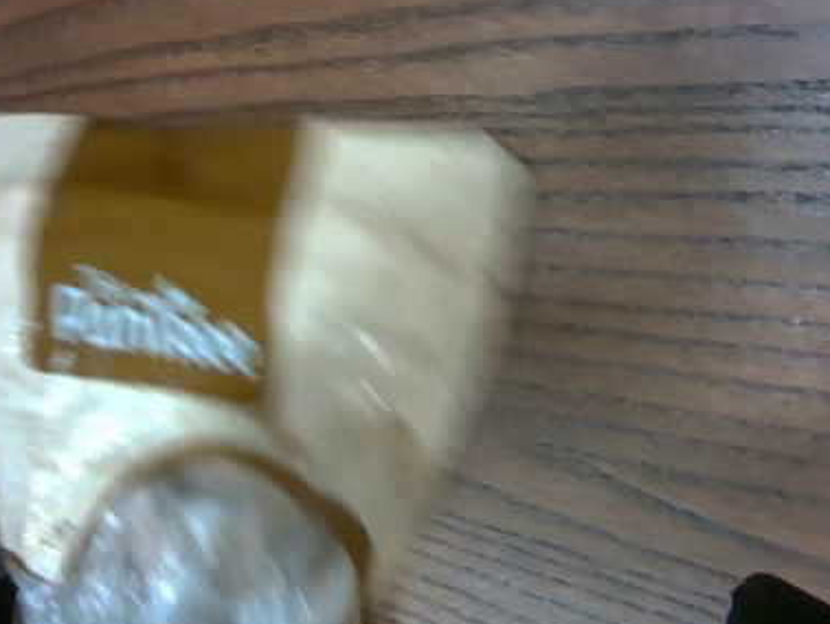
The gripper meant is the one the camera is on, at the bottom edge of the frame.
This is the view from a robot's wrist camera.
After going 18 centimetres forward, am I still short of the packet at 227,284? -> nope
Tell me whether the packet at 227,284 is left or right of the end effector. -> left
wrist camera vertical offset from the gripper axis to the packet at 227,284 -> up: 1.6 centimetres
